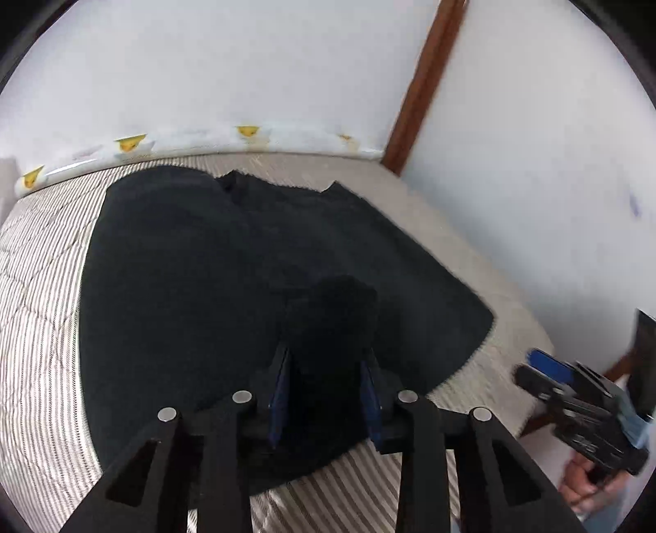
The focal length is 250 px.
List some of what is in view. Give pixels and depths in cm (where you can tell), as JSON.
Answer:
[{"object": "brown wooden post", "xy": [422, 85], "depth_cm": 50.5}, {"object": "striped mattress", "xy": [37, 311]}, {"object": "cloth", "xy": [332, 311]}]

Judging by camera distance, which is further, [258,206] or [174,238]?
[258,206]

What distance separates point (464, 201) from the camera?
57.5cm

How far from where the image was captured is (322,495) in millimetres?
129

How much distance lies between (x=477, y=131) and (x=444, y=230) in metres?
0.325

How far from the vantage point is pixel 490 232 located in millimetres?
535

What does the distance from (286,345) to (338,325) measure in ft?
0.081

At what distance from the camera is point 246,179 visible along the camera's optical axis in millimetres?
314

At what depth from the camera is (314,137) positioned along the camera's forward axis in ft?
1.652

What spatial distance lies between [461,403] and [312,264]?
205 mm

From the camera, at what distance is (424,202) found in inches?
20.36

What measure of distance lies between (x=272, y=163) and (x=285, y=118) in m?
0.154

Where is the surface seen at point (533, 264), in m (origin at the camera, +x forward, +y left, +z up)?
(0.449, -0.498, 0.050)

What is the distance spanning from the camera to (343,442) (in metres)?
0.145

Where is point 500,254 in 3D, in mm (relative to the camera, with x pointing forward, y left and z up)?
(524, -446, 77)

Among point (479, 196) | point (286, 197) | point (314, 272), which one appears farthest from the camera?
point (479, 196)

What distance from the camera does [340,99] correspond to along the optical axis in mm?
493

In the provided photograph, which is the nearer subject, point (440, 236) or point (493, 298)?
point (493, 298)
